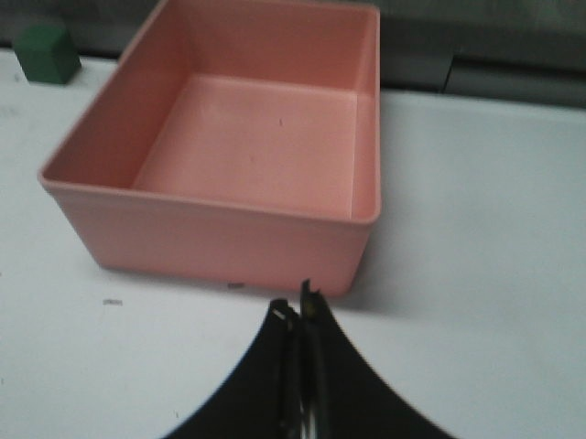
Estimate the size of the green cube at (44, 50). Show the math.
Actual size ≈ 7.5 cm
Endpoints: (34, 26), (59, 83)
Size in the image = √((59 - 34)² + (83 - 26)²) = 62 px
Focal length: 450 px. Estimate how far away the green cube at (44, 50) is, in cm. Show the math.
Distance = focal length · actual size / size in the image = 450 · 7.5 / 62 = 54.4 cm
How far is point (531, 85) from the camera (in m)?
0.569
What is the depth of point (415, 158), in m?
0.502
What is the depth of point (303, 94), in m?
0.572
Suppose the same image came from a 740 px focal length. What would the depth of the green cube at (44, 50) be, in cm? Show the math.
Distance = focal length · actual size / size in the image = 740 · 7.5 / 62 = 89.5 cm
